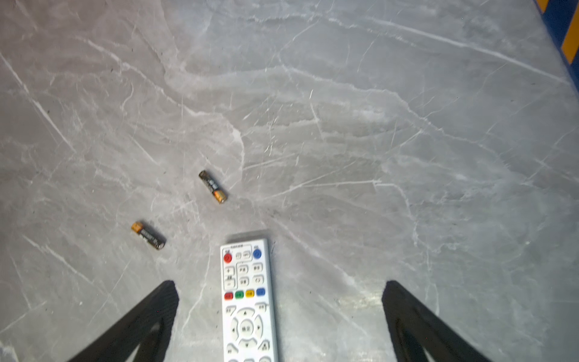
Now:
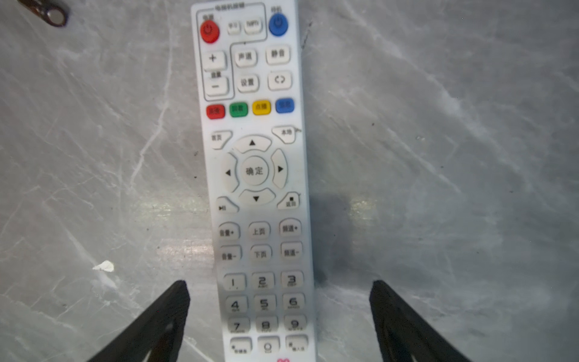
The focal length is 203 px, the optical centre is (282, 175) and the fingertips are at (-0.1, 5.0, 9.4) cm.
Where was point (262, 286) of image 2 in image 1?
out of view
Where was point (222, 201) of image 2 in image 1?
[230, 347]
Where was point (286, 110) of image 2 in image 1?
[261, 294]
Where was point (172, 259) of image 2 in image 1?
out of view
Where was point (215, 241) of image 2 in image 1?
out of view
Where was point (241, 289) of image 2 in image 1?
out of view
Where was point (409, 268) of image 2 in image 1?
out of view
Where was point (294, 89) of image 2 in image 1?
[264, 283]
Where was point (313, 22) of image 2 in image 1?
[275, 241]
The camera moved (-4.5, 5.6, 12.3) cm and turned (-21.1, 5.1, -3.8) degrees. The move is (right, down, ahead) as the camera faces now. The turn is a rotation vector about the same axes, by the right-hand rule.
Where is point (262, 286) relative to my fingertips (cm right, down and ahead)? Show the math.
Match in image 1: out of view, so can't triangulate
Estimated depth ~ 9.9 cm
Right of the camera ~ -1.0 cm
Down from the camera ~ 5.1 cm
From the fingertips = (right, down, depth) - fingertips = (-1.0, 5.1, 9.9) - (-0.1, 5.0, 9.4) = (-0.9, 0.1, 0.5) cm
Between the fingers? yes
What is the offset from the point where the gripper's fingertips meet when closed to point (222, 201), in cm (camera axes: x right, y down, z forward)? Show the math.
Match in image 1: (230, 347)
Lens distortion: small, but non-square pixels can throw off triangulation
Estimated depth ~ 9.7 cm
Right of the camera = (x - centre x) * depth / focal length = (222 - 282) * 9.7 / 203 = -2.9 cm
Down from the camera = (y - centre y) * depth / focal length = (201 - 175) * 9.7 / 203 = 1.2 cm
From the fingertips = (right, down, depth) - fingertips = (-2.9, 1.2, 9.7) - (-0.1, 5.0, 9.4) = (-2.8, -3.8, 0.3) cm
Between the fingers? no
